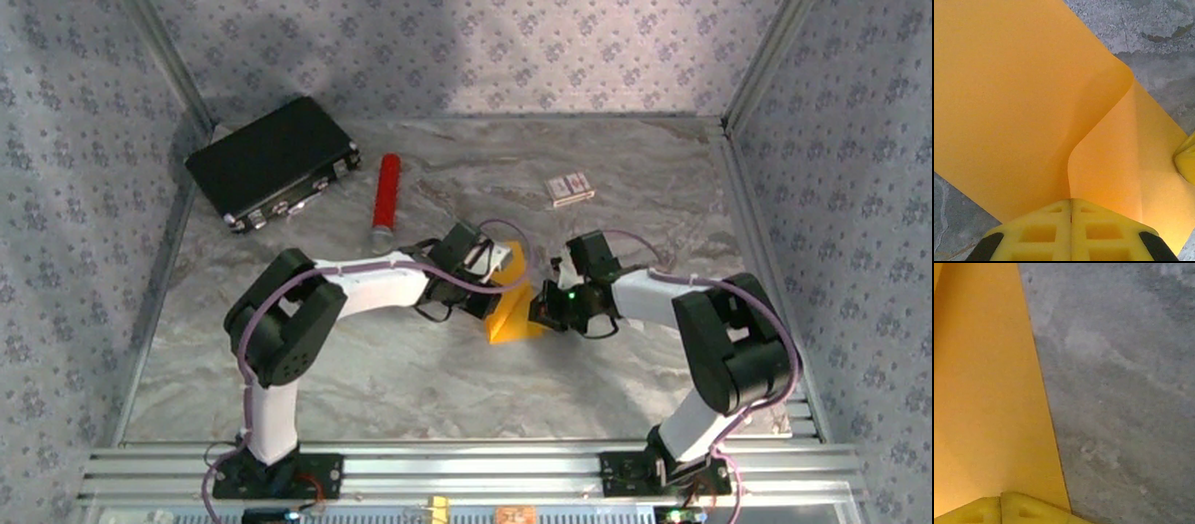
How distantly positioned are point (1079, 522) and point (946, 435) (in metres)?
0.038

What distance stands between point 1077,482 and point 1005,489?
0.064ft

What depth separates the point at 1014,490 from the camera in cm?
9.1

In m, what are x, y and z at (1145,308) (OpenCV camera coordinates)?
(0.012, -0.013, 0.063)

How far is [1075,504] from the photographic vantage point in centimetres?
8.4

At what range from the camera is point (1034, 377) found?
0.253ft

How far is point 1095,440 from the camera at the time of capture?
76mm

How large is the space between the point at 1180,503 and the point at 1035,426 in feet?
0.097

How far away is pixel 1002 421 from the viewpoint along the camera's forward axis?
85 millimetres

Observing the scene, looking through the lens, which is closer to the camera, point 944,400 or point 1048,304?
point 1048,304

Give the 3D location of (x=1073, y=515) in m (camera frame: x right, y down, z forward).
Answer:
(0.001, 0.024, 0.081)

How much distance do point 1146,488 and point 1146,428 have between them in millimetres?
12

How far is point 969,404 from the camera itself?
0.087 metres

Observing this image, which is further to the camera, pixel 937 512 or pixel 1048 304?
pixel 937 512

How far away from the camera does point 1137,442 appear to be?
72 millimetres

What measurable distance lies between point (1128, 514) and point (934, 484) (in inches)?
2.13

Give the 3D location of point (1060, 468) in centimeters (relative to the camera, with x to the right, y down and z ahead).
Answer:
(-0.1, 1.5, 8.2)

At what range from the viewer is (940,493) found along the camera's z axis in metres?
0.105

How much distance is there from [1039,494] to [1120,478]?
20 millimetres

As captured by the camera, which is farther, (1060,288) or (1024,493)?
(1024,493)

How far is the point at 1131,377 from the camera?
0.223 ft
